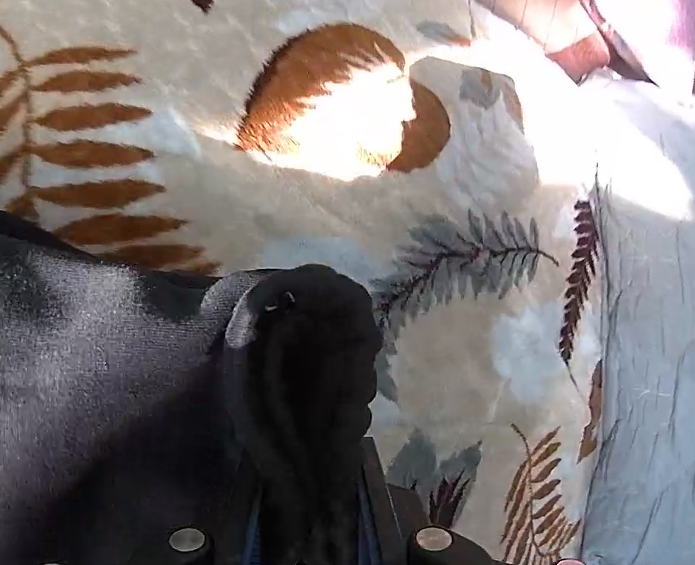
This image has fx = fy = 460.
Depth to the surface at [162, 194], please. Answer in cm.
roughly 17.6 centimetres

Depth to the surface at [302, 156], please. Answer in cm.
roughly 22.2 centimetres

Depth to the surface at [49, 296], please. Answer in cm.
roughly 12.8 centimetres

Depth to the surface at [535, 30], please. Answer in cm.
roughly 43.6 centimetres

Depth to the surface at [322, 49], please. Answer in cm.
roughly 24.4 centimetres

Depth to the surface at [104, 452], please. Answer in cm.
roughly 12.3 centimetres

